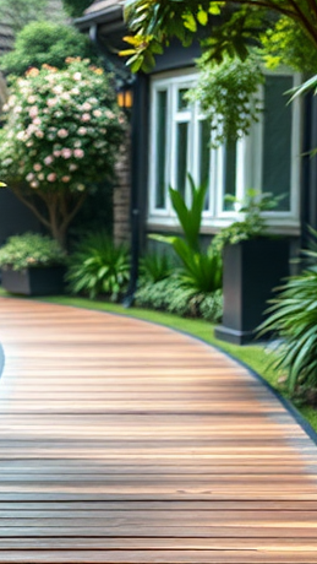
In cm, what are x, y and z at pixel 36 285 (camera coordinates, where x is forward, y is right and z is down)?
(1509, -151, 4)

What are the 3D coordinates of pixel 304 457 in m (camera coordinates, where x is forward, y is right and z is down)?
(5.59, 0.67, 0.81)

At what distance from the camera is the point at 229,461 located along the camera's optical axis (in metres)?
5.48

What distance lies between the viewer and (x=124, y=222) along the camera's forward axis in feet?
49.7

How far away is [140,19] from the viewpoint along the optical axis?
7031mm

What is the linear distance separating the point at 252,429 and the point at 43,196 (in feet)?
31.6

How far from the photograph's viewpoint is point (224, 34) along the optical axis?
8.19m

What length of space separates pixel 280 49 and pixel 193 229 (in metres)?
3.23

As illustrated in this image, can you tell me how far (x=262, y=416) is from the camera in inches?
262

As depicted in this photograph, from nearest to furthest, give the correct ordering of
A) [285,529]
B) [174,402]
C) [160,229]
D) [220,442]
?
[285,529], [220,442], [174,402], [160,229]

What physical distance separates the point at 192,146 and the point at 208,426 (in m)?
7.21

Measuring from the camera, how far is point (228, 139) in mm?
10779

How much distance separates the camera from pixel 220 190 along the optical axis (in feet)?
40.0

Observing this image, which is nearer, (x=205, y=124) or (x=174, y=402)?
(x=174, y=402)

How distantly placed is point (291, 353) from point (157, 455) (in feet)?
5.87

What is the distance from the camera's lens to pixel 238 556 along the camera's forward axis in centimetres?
406

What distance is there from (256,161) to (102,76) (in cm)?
452

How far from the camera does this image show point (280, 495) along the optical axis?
4.86 m

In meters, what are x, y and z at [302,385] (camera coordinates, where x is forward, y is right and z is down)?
(7.21, 0.85, 0.61)

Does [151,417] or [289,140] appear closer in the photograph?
[151,417]

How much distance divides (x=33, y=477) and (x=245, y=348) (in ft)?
15.4

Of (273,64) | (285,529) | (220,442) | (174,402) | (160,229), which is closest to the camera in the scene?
(285,529)

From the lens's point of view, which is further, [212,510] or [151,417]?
[151,417]
